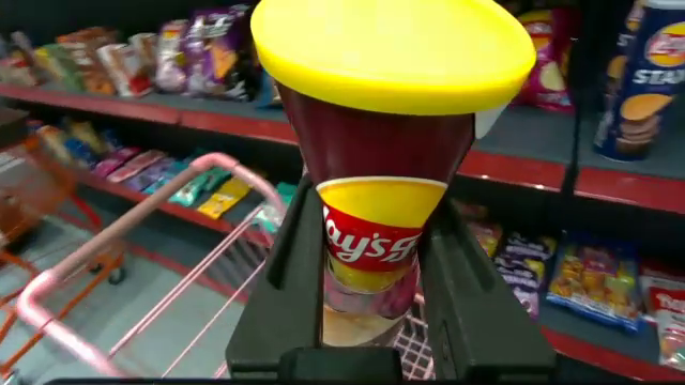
1. how far apart the pink cart seen at (120, 230) and the shelf seen at (536, 160)
Give it in cm.
70.5 centimeters
2. What's the distance from my viewpoint to the shelf seen at (536, 160) (cm)?
52.4 centimeters
3. Guess how far the pink cart seen at (120, 230) is from the lens. Give it in cm.
60.8 centimeters
